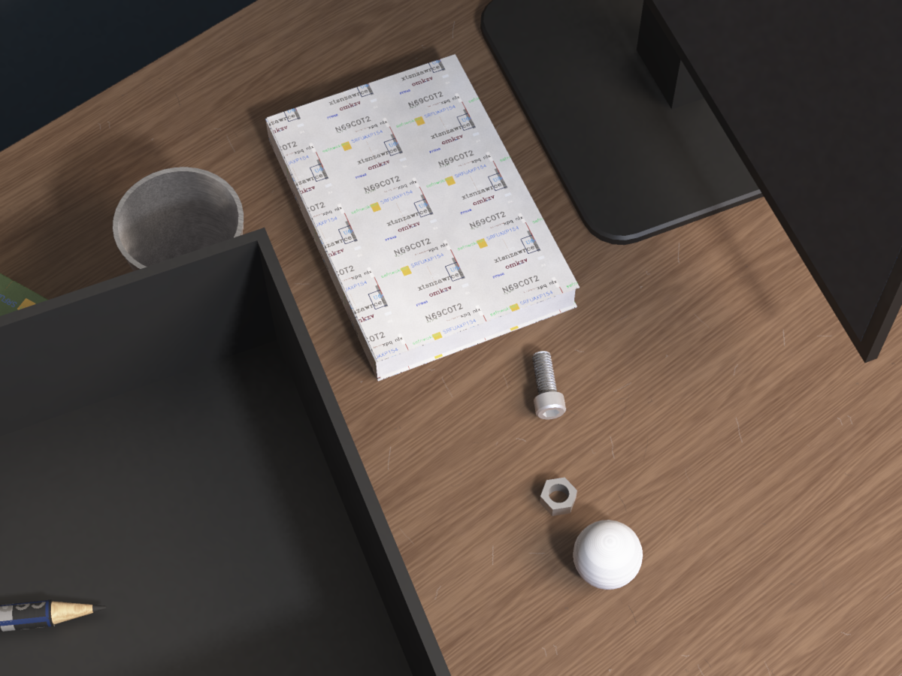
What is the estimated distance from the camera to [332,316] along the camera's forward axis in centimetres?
106.7

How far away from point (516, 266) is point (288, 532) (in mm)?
220

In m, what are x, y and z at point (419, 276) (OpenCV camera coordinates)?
(-0.020, -0.039, 1.052)

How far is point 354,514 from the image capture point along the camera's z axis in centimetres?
95.5

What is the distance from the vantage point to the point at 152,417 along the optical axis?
1.030 meters

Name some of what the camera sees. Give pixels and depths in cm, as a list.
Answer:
- nut (559, 487): 100.3 cm
- book (420, 216): 107.4 cm

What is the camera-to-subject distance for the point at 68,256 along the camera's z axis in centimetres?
109.0

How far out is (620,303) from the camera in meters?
1.071

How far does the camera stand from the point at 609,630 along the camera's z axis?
3.168ft

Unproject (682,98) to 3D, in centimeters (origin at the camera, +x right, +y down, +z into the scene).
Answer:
(15.5, -16.1, 112.6)

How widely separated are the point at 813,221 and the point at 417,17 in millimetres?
364

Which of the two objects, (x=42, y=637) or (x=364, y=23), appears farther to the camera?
(x=364, y=23)

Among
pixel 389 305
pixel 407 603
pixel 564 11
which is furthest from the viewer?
pixel 564 11

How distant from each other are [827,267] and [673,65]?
21.2 centimetres

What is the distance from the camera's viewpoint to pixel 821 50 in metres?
0.869

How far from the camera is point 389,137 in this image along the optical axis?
1.104 m

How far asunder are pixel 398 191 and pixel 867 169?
330mm

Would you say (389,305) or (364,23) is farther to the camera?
(364,23)
